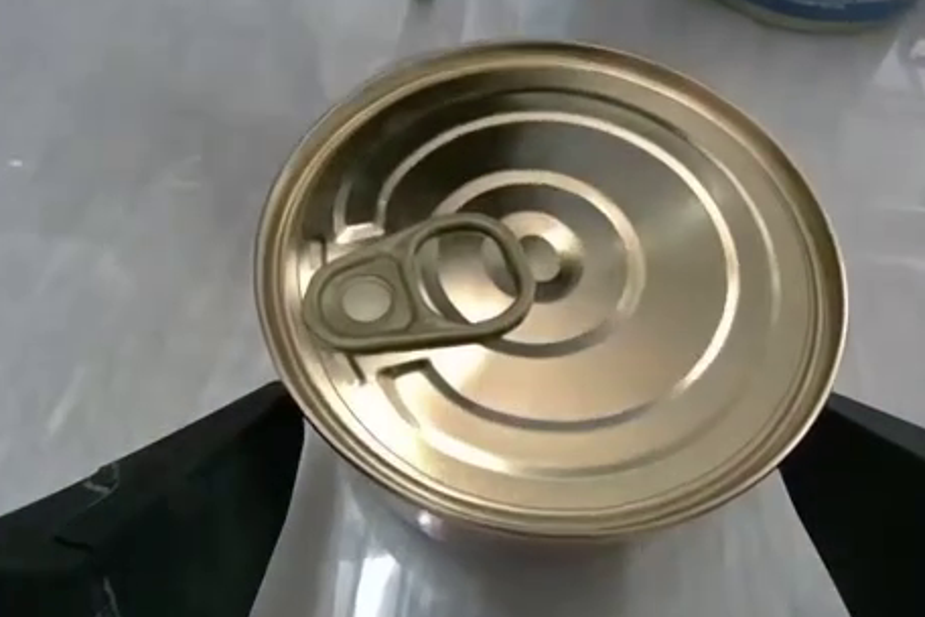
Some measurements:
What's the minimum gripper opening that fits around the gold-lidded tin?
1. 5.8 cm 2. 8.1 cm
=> 2
